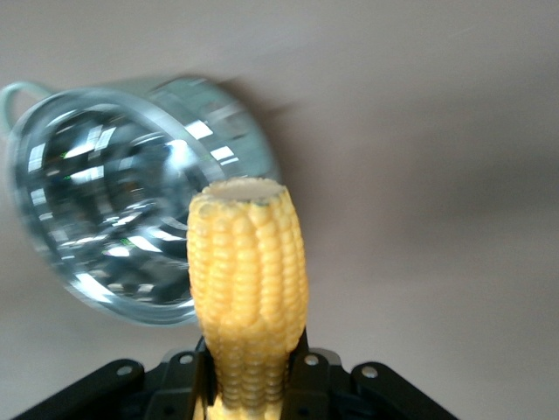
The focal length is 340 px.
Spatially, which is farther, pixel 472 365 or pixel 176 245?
pixel 472 365

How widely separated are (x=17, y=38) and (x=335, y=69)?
401 mm

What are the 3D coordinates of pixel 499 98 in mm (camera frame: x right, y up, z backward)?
(199, 103, -306)

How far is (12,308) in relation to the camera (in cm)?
59.1

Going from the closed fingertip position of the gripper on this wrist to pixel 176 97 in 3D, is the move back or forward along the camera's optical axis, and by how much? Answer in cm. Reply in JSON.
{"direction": "forward", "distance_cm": 14.6}

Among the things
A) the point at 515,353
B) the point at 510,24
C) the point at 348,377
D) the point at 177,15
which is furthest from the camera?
the point at 515,353

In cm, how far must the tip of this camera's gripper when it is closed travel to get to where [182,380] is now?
6.2

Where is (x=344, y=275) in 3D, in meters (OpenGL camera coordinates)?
(0.078, -0.079, -0.421)

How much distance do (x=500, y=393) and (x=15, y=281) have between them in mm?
742

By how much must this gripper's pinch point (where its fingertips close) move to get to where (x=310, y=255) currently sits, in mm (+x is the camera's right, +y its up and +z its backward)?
(47, 5, -260)

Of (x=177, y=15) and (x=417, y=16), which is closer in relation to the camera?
(x=417, y=16)

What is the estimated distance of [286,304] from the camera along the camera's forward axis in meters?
0.115

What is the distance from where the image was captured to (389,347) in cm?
44.4

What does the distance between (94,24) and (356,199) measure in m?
0.362

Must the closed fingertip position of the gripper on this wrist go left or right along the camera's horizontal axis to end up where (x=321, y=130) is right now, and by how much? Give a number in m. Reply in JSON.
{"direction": "right", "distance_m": 0.054}

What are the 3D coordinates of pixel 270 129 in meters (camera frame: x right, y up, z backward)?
(-0.013, 0.091, -0.377)

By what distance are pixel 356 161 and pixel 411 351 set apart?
0.261 m

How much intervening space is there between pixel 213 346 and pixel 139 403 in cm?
2.8

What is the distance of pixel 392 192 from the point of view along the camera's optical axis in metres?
0.365

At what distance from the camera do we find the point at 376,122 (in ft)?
1.125

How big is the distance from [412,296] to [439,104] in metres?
0.221

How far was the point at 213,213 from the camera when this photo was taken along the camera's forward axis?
0.105 meters

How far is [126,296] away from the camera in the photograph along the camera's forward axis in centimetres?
35.7

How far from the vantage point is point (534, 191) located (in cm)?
32.7

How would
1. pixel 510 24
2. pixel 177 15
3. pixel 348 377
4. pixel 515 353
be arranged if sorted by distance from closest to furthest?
pixel 348 377
pixel 510 24
pixel 177 15
pixel 515 353

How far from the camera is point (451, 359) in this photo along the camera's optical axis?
0.425 m

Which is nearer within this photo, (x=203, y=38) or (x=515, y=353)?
(x=203, y=38)
